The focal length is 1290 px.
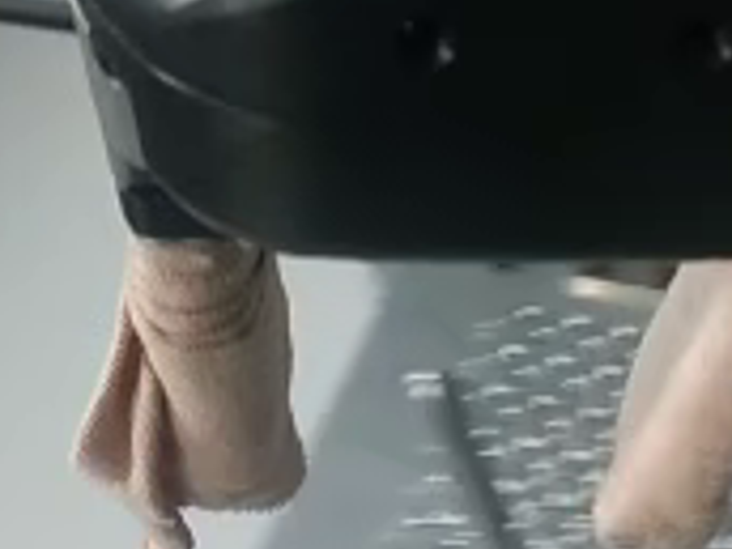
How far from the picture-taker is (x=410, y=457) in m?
0.496

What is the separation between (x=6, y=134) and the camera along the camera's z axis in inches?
70.26

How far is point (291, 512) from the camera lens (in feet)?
1.618

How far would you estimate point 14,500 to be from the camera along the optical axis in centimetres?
139.4

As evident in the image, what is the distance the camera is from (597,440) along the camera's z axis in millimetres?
480

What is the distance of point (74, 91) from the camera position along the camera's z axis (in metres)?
1.804

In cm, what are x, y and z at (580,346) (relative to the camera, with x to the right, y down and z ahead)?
(8.5, 2.9, 50.9)

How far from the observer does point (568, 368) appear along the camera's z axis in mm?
505

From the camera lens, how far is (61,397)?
147.0 centimetres

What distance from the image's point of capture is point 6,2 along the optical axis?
81.1cm
